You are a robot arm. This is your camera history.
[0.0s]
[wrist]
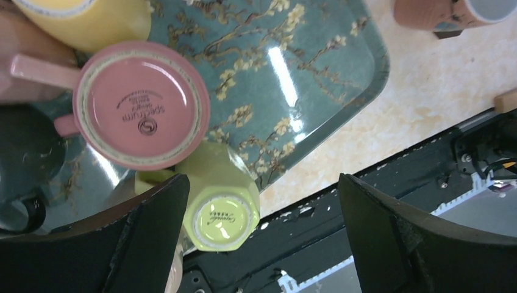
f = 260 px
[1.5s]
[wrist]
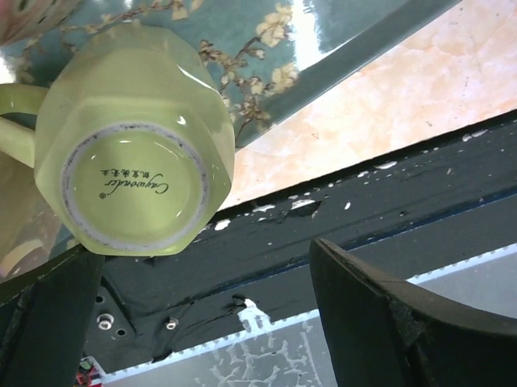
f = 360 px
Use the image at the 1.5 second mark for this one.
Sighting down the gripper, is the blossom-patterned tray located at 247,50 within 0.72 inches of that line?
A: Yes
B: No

B

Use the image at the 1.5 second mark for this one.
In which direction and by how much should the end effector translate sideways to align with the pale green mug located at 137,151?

0.6 inches to the left

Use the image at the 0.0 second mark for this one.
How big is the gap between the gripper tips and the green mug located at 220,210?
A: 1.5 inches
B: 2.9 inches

B

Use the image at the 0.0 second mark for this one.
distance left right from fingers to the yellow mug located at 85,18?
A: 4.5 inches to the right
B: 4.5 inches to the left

B

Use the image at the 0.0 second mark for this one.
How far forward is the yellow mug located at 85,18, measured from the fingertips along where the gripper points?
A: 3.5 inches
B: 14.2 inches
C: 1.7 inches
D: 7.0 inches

A

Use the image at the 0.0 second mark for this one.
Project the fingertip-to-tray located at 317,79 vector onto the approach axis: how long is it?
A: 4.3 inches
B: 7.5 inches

B

